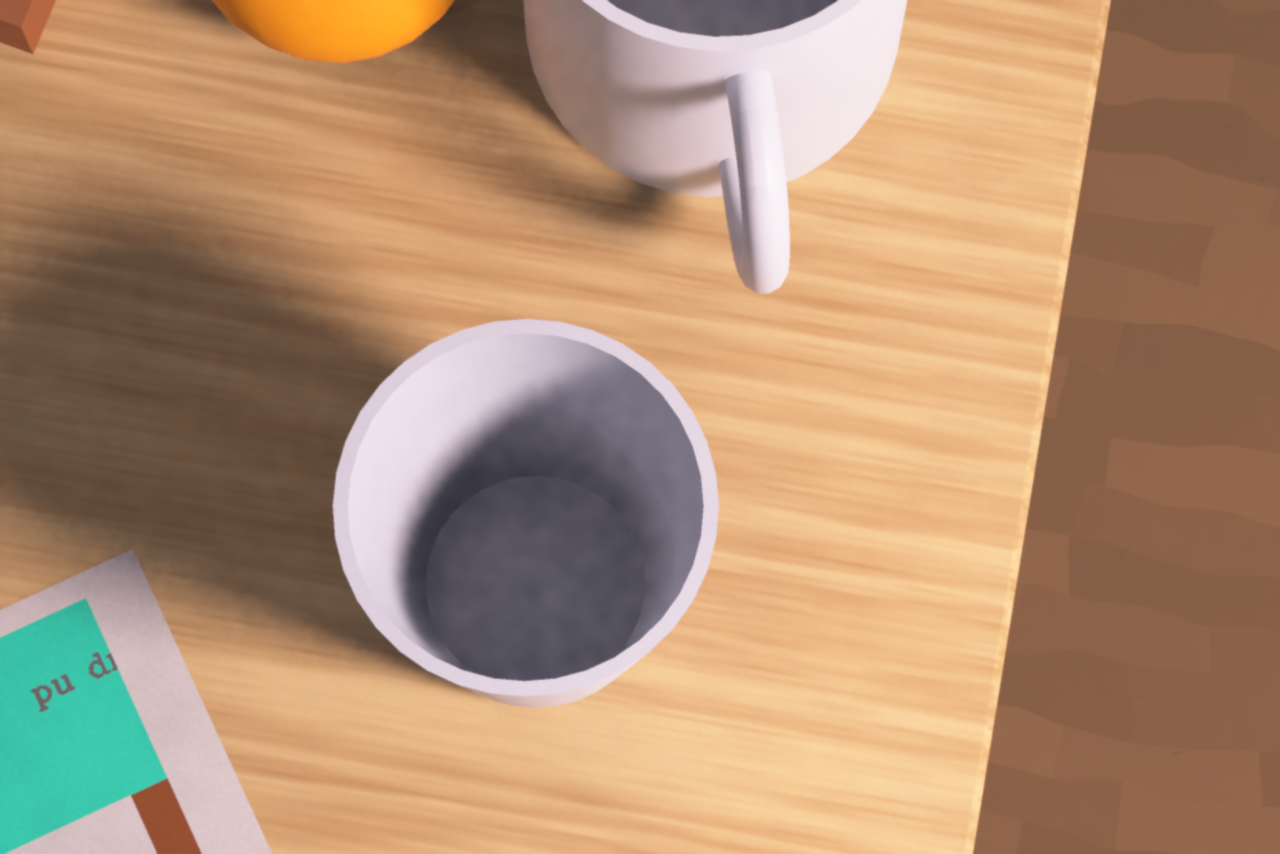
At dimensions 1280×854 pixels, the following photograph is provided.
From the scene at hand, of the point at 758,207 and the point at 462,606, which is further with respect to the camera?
the point at 462,606

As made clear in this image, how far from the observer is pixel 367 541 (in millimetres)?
858

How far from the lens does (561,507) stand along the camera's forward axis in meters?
0.925

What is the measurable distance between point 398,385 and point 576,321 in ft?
0.326

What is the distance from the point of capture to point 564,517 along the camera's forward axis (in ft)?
3.034

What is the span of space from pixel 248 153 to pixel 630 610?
13.7cm

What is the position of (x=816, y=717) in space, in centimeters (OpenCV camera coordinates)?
(3.9, 6.4, 91.9)

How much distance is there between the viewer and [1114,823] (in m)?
1.679

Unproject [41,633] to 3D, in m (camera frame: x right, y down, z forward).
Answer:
(-0.132, 0.046, 0.922)

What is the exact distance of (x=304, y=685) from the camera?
92.0 cm

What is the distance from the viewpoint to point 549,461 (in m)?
0.918

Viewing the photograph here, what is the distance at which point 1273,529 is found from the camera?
170.6cm

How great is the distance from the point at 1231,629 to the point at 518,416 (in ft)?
2.793

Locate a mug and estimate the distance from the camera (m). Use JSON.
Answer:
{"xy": [715, 93], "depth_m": 0.871}

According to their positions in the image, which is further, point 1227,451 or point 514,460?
point 1227,451

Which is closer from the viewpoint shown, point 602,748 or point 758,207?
point 758,207

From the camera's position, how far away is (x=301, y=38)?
0.914 metres

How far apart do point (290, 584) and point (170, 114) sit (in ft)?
0.370
